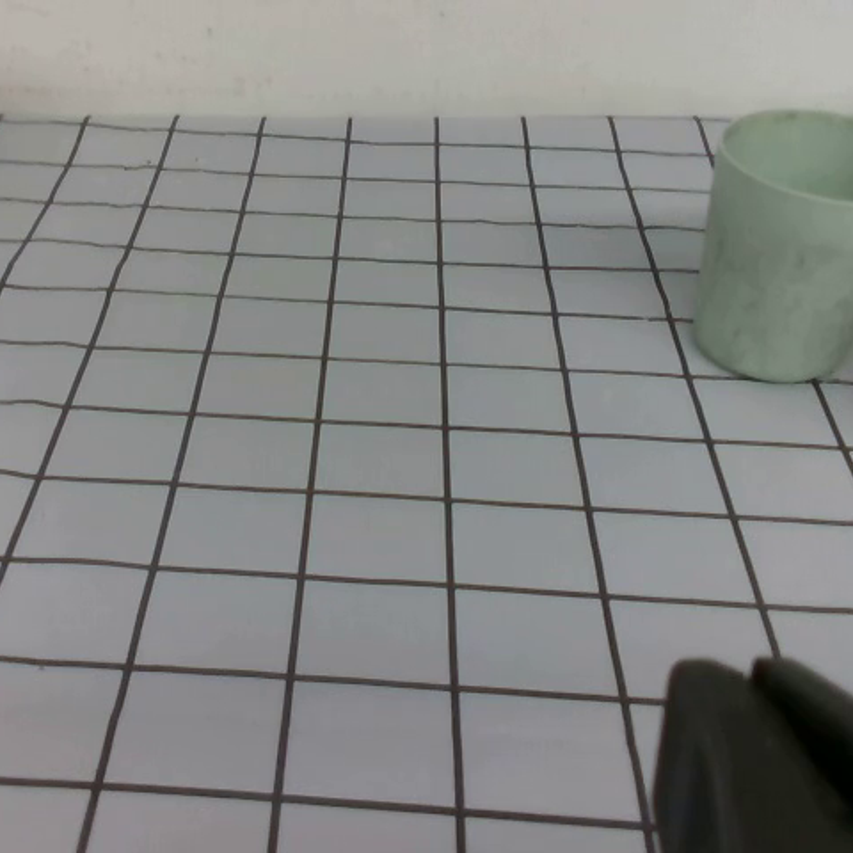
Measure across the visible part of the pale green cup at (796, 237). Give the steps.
Actual span ≈ 9.8 cm
Opposite edges: (779, 381), (811, 111)
Span in the image = sqrt((811 - 779)^2 + (381 - 111)^2) = 272 px
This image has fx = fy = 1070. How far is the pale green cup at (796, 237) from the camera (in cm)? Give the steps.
Depth = focal length * actual span / span in the image = 1070 * 9.8 / 272 = 38.6 cm
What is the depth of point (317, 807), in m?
0.26
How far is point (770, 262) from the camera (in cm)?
35.8
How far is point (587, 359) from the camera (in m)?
0.40
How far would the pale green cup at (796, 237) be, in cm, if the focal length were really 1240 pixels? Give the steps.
Depth = focal length * actual span / span in the image = 1240 * 9.8 / 272 = 44.7 cm
